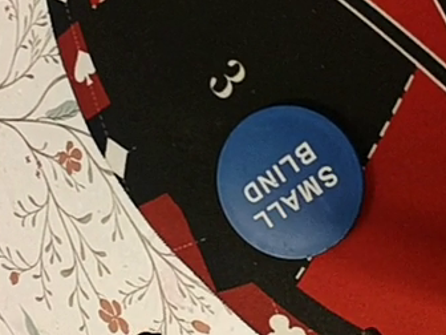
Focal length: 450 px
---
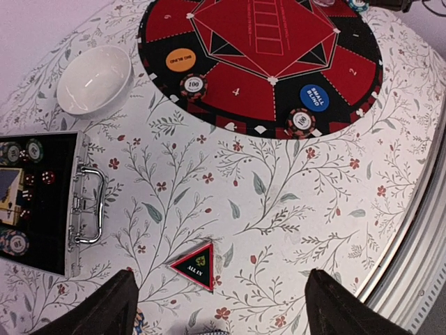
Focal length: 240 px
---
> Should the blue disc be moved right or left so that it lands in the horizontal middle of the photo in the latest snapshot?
left
